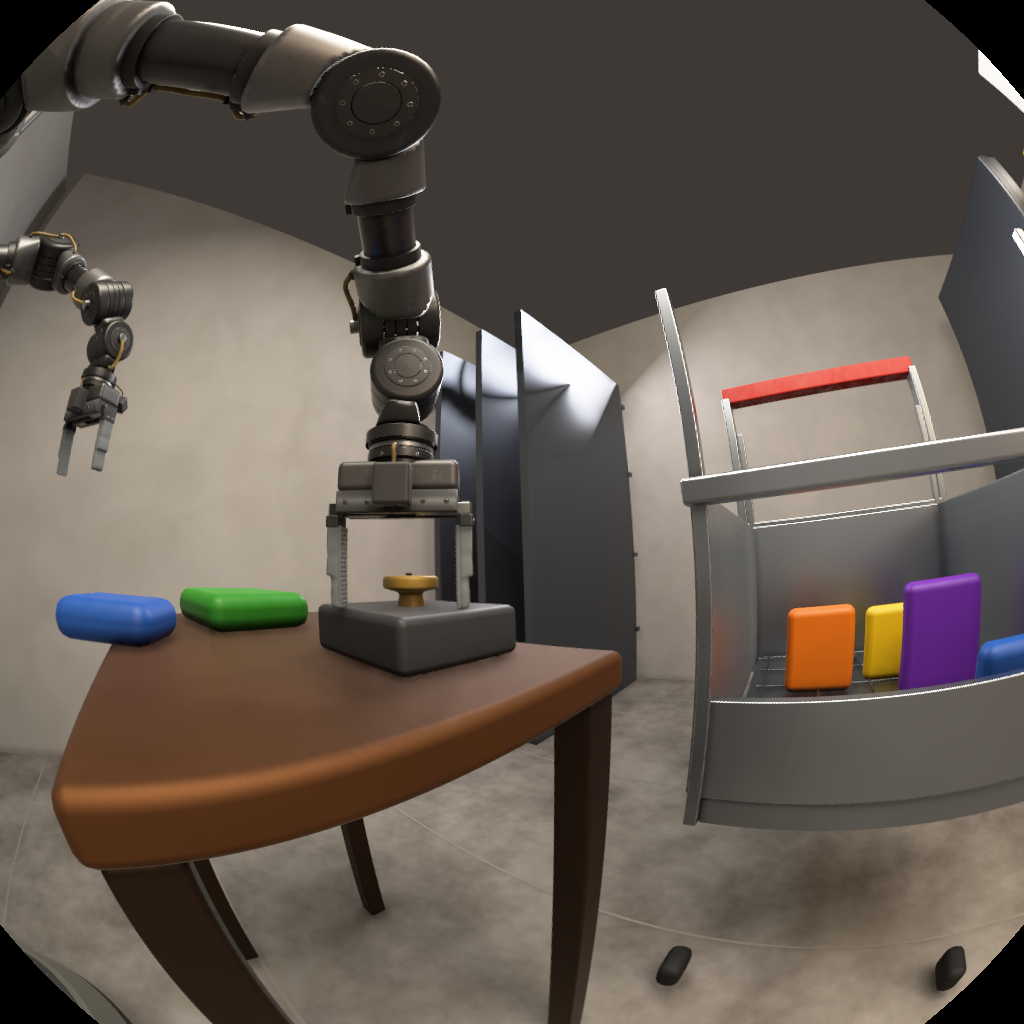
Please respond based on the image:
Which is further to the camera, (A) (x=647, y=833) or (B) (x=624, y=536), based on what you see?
(B) (x=624, y=536)

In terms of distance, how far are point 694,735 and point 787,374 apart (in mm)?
2774

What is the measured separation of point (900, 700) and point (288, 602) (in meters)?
0.786

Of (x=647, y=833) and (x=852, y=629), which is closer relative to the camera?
(x=852, y=629)

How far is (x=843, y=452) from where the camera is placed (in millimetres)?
1943

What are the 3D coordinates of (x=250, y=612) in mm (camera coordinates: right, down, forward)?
(-332, 127, 416)

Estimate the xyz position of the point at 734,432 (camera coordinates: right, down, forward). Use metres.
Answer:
(0.746, -0.267, 1.168)

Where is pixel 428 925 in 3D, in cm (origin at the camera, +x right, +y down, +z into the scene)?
(-19.8, 97.9, 55.4)

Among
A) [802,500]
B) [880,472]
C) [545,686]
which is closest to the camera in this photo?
[545,686]

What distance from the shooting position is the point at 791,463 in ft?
1.230

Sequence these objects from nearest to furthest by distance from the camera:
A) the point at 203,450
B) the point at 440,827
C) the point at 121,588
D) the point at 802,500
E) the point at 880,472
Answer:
the point at 880,472, the point at 440,827, the point at 121,588, the point at 203,450, the point at 802,500

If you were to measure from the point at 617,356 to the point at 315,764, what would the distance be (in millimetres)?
3448

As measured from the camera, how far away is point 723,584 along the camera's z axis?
53.2cm

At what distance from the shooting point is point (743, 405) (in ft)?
3.917

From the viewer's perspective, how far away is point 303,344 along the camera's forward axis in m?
1.900

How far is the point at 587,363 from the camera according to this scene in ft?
8.537

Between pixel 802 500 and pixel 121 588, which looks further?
pixel 802 500

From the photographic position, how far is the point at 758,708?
37.5 centimetres

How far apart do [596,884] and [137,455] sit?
2.077m

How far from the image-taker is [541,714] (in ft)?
0.806

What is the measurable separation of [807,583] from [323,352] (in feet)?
8.296

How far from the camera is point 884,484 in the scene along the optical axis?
174.1cm

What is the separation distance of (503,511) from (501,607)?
1.818m
